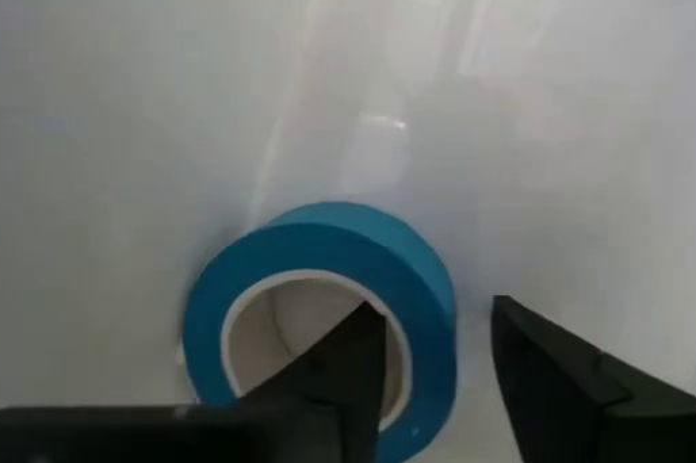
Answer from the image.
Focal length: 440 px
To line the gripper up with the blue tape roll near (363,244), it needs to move 1.6 cm left.
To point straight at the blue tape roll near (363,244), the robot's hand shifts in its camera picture up.
